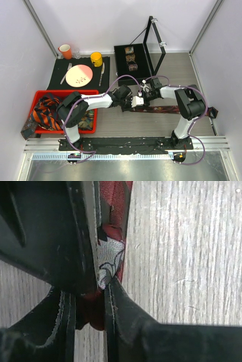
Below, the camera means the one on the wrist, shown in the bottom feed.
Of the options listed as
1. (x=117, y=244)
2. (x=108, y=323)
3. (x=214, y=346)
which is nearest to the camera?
(x=214, y=346)

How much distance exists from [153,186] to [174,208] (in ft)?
0.05

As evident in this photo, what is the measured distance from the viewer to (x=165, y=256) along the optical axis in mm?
158

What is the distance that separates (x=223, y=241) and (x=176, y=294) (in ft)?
0.12

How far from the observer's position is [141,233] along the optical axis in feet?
0.51

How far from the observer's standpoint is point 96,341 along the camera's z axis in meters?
0.17

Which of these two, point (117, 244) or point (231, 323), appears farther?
point (231, 323)

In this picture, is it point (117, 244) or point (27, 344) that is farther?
point (117, 244)

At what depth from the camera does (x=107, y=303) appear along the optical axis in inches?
4.01

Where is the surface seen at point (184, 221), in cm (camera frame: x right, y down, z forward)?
(3.4, -2.7, 15.4)

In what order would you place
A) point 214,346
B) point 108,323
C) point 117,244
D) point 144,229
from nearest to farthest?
point 214,346 → point 108,323 → point 117,244 → point 144,229

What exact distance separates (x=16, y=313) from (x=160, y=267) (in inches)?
3.37

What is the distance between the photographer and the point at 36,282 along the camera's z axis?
0.16 meters

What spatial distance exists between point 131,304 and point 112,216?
55mm

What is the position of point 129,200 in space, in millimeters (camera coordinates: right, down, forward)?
(5, -37, 149)

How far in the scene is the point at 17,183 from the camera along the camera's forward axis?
5.9cm

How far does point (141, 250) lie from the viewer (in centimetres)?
15.6

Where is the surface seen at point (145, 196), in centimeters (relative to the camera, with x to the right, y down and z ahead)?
(1.3, -4.0, 15.0)

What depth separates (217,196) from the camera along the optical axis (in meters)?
0.15

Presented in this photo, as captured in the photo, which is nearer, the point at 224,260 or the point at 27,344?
the point at 27,344

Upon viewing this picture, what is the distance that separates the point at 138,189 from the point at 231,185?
0.05m

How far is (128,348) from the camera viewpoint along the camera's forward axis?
4.5 cm
